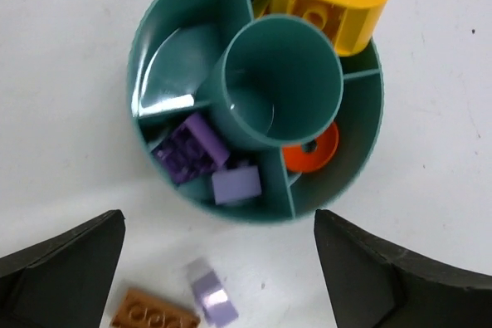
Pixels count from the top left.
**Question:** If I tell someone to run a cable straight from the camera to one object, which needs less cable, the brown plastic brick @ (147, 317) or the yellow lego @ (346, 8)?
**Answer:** the yellow lego

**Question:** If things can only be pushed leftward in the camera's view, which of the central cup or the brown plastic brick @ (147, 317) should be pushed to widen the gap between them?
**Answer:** the brown plastic brick

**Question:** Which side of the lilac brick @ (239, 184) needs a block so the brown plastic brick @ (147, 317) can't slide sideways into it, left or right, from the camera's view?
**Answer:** left

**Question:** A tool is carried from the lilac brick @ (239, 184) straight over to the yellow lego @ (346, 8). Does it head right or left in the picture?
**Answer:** right

